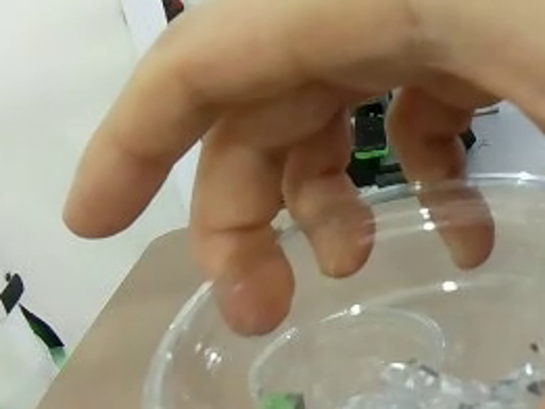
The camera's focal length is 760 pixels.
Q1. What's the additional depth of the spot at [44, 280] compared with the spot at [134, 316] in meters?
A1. 1.311 m.

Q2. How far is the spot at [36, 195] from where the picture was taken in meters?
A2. 1.956 m.

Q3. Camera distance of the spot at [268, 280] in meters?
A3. 0.165 m.

